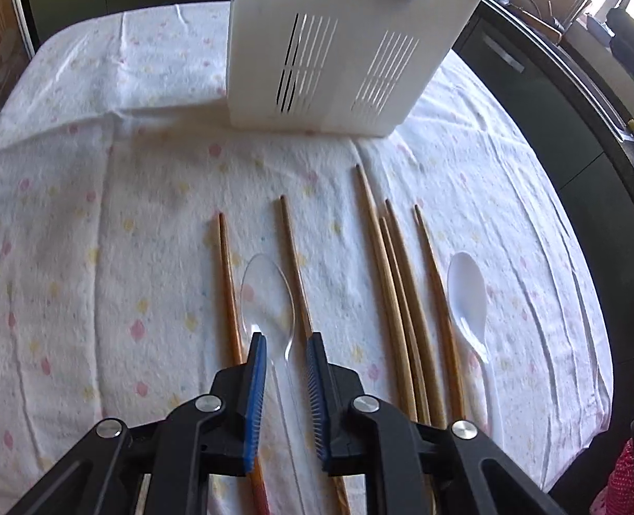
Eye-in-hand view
Looking through the camera, the white slotted utensil holder @ (340, 27) is about 0.145 m away.
The distance of the flowered tablecloth @ (106, 236) from the white slotted utensil holder @ (340, 27) is about 0.179 m.
The distance between the lens and the flowered tablecloth @ (106, 236) is 0.156 m.
The spot at (79, 277) has a depth from the camera of 0.142 m.
Measured from the camera, the spot at (446, 100) is 0.316 m away.
Of the spot at (78, 79) and the spot at (148, 364), the one nearer the lens is the spot at (148, 364).
The camera is separated from the white spoon @ (470, 298) by 0.204 m.
The spot at (470, 344) and the white spoon @ (470, 298) are 0.032 m apart.
